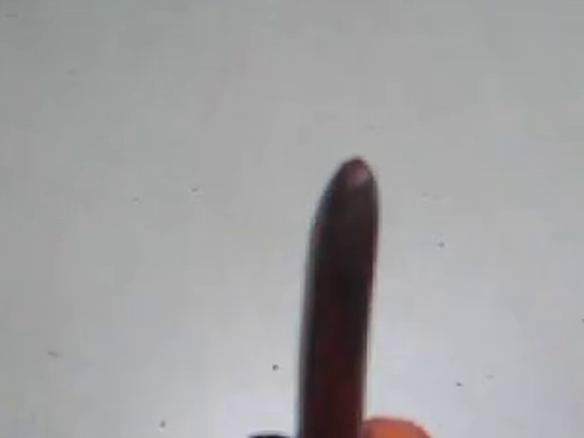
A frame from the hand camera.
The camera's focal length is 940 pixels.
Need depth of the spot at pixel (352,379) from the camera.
~0.092 meters
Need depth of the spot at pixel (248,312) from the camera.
~0.330 meters
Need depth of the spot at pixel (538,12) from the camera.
~0.478 meters
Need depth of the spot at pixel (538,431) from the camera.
~0.285 meters
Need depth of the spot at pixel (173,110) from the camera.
~0.426 meters
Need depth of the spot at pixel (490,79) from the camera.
~0.434 meters
